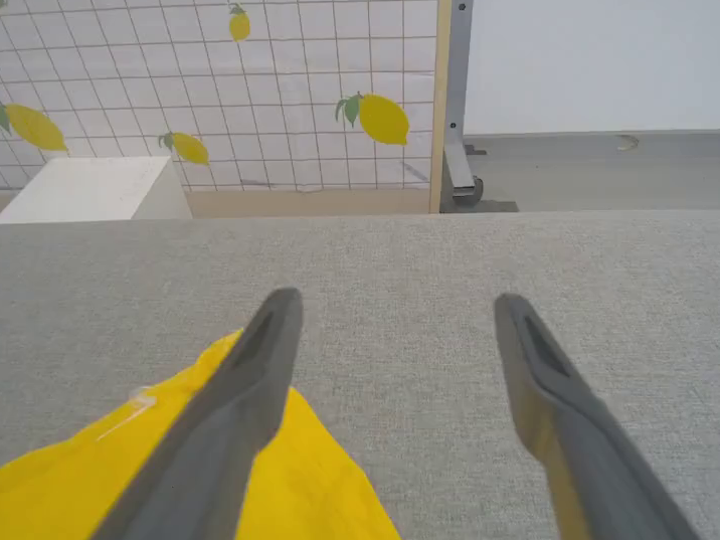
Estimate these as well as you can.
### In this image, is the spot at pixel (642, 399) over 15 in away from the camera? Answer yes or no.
no

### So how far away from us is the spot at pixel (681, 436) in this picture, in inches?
8.9 in

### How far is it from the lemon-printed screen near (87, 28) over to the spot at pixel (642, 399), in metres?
0.843 m

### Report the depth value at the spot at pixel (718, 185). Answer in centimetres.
94.3 cm

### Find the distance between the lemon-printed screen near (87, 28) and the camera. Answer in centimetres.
72.8 cm

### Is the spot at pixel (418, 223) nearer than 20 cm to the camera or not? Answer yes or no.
no

